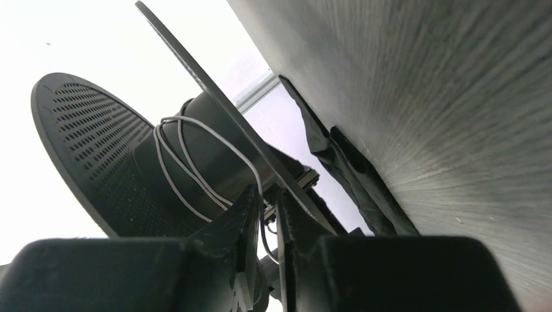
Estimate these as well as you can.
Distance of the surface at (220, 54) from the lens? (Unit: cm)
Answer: 60.9 centimeters
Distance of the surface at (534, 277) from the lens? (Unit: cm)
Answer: 10.9 centimeters
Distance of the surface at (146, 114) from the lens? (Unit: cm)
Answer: 64.2 centimeters
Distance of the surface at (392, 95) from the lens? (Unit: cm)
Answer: 11.2 centimeters
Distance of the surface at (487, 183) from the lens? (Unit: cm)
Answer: 9.0 centimeters
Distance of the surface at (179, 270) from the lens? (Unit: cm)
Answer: 3.5 centimeters
